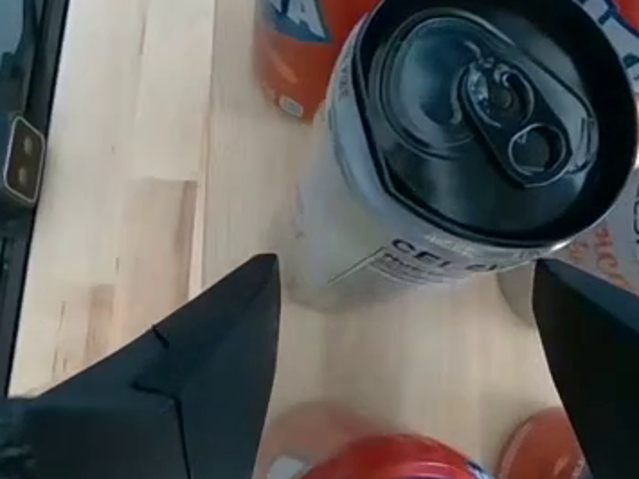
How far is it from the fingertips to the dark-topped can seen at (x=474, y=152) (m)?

0.026 m.

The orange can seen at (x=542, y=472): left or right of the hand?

Right.

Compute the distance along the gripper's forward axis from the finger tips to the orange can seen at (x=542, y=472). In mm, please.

59 mm.

